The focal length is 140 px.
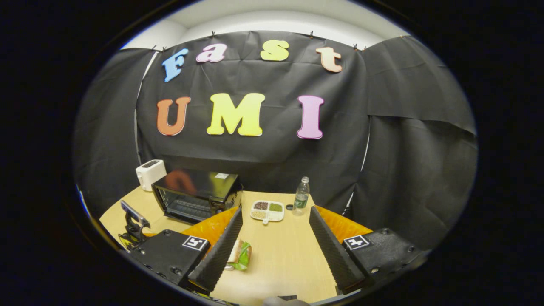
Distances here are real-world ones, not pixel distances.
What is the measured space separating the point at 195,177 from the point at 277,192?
55.3 cm

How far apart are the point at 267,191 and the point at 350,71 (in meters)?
1.174

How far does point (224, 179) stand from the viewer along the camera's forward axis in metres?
0.553

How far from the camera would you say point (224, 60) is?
669 mm

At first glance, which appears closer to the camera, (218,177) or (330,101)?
(218,177)

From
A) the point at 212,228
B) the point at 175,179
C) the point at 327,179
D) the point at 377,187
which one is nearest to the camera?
the point at 212,228

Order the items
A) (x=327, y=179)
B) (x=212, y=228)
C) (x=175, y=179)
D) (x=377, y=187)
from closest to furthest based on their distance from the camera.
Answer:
(x=212, y=228) → (x=175, y=179) → (x=377, y=187) → (x=327, y=179)

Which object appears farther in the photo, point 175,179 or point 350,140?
point 350,140

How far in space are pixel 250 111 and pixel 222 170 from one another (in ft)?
1.520

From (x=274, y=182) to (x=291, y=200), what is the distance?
0.656 feet

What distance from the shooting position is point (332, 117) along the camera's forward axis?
79.1cm

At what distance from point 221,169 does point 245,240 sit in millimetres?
548

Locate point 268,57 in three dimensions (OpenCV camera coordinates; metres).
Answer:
(-0.036, -0.757, 0.689)

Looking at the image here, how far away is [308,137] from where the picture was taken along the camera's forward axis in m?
0.821

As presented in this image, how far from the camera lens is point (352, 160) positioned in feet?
2.810

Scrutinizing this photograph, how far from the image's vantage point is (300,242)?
0.427 meters

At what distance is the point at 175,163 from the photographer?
2.637 ft

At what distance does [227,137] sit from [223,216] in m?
0.764

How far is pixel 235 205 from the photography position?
0.543 metres

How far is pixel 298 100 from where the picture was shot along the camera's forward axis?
76.8 cm

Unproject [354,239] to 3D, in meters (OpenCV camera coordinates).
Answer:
(0.053, 0.063, 0.061)

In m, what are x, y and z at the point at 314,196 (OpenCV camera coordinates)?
(0.292, 0.329, 0.916)
